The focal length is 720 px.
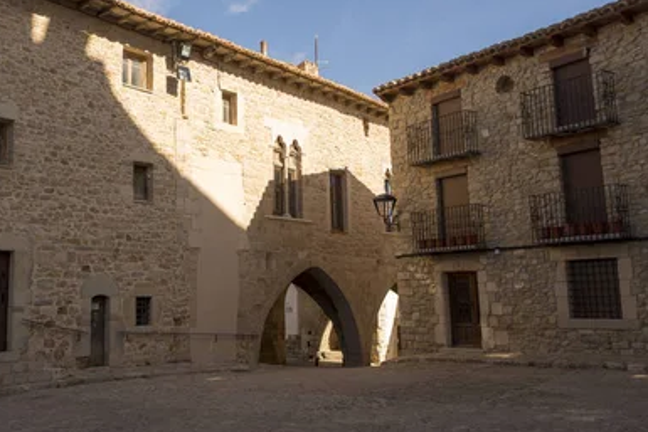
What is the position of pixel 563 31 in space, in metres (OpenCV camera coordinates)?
(4.65, -3.63, 14.42)

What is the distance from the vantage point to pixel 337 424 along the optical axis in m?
7.80

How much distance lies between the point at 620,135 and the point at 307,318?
16.5 m

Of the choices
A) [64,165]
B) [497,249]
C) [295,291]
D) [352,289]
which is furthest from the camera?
[295,291]

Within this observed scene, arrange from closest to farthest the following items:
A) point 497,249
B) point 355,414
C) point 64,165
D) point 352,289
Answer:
point 355,414 < point 64,165 < point 497,249 < point 352,289

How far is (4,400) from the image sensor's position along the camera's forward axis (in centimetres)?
987

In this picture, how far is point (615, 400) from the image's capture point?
9.41 m

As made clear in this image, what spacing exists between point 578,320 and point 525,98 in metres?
4.56

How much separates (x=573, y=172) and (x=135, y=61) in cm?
910

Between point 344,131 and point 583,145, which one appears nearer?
point 583,145

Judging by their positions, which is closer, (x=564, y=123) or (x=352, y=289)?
(x=564, y=123)

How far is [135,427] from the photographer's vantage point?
7.67 m

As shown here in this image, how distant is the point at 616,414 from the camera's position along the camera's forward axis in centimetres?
833

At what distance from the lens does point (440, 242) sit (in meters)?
16.3

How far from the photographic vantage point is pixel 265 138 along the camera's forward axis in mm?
17565

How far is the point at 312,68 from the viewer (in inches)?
859

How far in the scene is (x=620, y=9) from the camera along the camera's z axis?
1349cm

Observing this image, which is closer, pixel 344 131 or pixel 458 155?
pixel 458 155

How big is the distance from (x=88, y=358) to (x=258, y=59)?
7.95 m

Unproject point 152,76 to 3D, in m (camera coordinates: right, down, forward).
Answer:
(-3.58, -2.91, 14.64)

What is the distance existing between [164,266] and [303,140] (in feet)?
19.8

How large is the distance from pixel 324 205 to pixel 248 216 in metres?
3.24

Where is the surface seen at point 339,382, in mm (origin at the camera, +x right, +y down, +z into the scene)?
(234, 2755, 12119)
